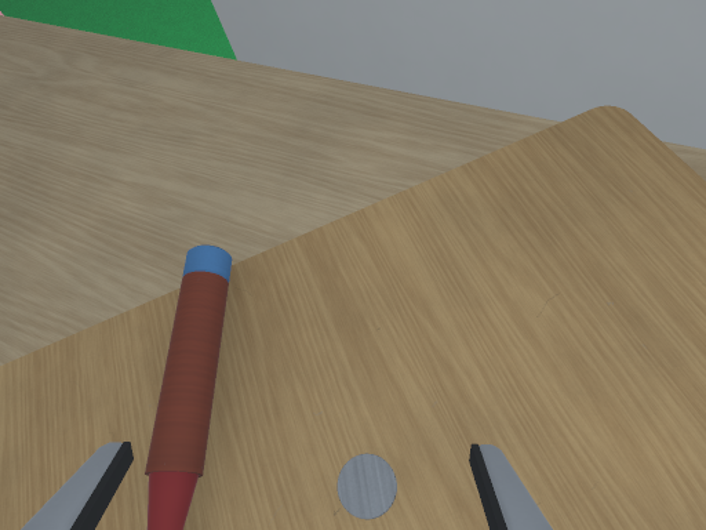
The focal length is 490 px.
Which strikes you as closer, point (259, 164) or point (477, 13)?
point (259, 164)

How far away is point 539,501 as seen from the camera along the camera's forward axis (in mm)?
150

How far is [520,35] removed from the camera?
1.839ft

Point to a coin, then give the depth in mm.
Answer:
(367, 486), 159 mm

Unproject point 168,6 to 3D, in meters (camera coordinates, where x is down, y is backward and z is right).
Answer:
(-1.134, -2.145, -0.808)

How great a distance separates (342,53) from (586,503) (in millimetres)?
679

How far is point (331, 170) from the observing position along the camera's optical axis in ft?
0.767

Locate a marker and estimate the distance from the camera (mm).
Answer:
(188, 388), 170 mm

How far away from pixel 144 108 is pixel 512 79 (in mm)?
482

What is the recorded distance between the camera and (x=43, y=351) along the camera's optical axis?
0.210 metres

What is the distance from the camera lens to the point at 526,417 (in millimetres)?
163

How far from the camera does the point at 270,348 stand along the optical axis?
192 mm

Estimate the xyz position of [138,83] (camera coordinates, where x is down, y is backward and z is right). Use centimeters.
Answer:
(-11.0, -29.7, -13.0)

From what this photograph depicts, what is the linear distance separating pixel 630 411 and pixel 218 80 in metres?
0.261

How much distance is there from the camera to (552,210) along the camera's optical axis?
0.201 metres

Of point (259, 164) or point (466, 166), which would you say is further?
point (259, 164)

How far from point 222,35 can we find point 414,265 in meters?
2.059

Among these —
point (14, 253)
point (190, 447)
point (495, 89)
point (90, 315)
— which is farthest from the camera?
point (495, 89)

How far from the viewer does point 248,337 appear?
19.6cm
